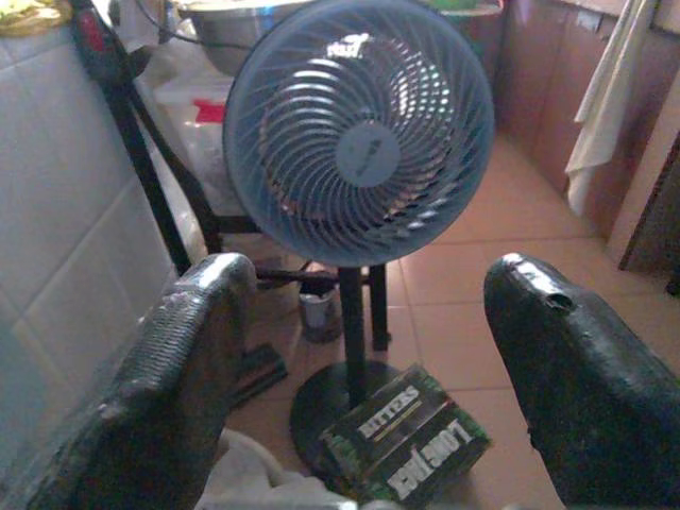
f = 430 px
Guess how far point (x=339, y=255) is from the lens. Answer in inches.
=> ~17.2 inches.
Measure how far point (x=302, y=22) and point (x=339, y=255) are from each other. Answer in inches.
=> ~8.3 inches.
In terms of distance from the camera, does point (x=302, y=22) exceed point (x=46, y=33)? (yes/no)
=> No.
Say how much deeper point (x=446, y=413) sits than point (x=303, y=98). Answer in inches.
=> ~15.2 inches.
